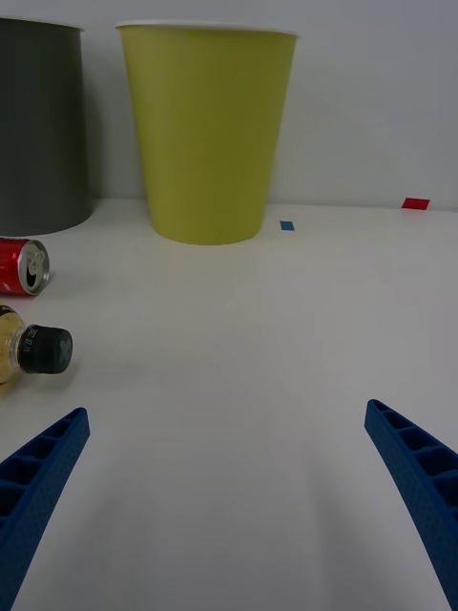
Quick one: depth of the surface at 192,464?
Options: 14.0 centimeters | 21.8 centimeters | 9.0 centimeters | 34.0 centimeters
21.8 centimeters

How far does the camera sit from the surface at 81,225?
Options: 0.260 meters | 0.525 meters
0.525 meters

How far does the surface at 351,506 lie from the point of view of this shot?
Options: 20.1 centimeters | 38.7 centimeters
20.1 centimeters

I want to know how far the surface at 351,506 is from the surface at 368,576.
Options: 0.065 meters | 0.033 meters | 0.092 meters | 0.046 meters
0.033 meters

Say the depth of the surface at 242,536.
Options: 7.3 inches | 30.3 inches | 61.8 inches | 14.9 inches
7.3 inches

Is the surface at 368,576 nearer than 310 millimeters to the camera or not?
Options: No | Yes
Yes

